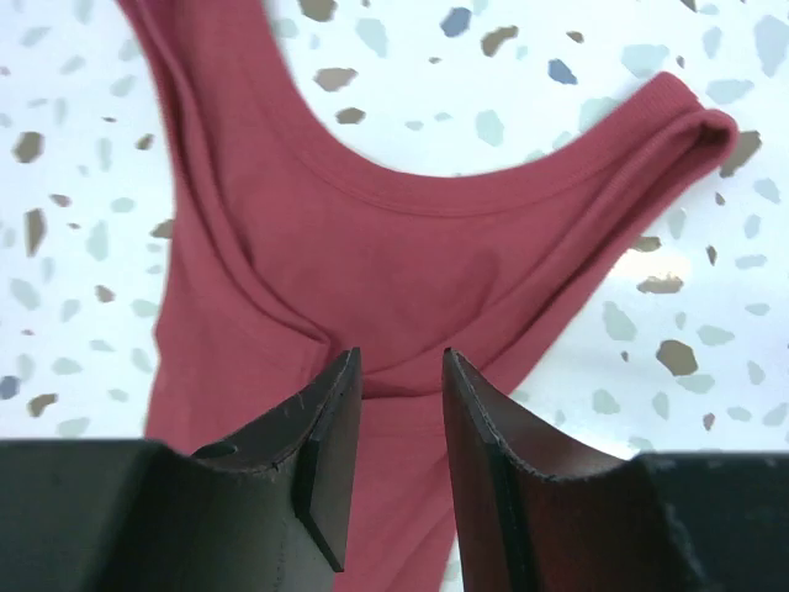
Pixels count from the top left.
Prompt: Could you estimate how far the red cloth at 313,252 is from the fingertips of the gripper (centimetres)?
Response: 11.9

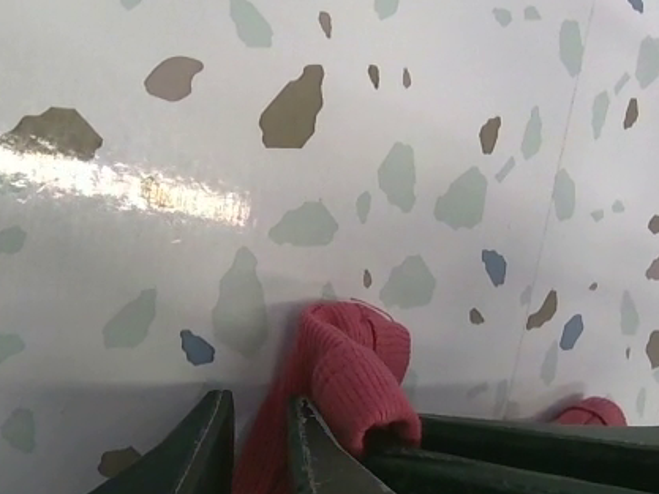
Prompt: Could you estimate how far the red cloth at 348,362 is from the fingertips of the gripper (centimetres)?
Response: 2.4

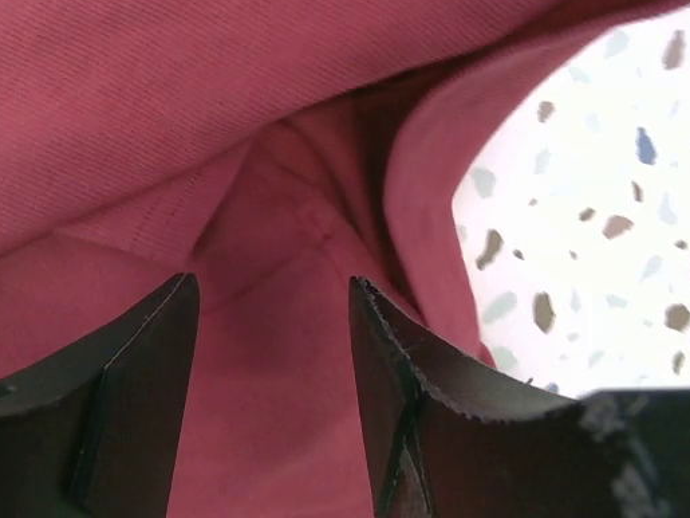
Prompt: Could you estimate how far the red cloth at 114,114 is from the fingertips of the gripper (centimetres)?
Response: 6.3

